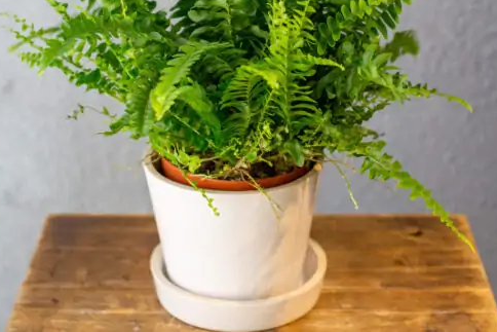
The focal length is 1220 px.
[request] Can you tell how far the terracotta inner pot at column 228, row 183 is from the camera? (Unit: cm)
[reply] approx. 101.6 cm
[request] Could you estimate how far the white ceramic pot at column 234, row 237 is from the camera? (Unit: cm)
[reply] approx. 102.3 cm
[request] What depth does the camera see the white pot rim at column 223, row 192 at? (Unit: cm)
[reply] approx. 101.0 cm
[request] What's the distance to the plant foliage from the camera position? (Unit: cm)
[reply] approx. 101.8 cm
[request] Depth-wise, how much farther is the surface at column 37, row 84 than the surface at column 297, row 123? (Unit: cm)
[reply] approx. 42.9 cm
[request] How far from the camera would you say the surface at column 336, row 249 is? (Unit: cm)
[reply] approx. 120.3 cm
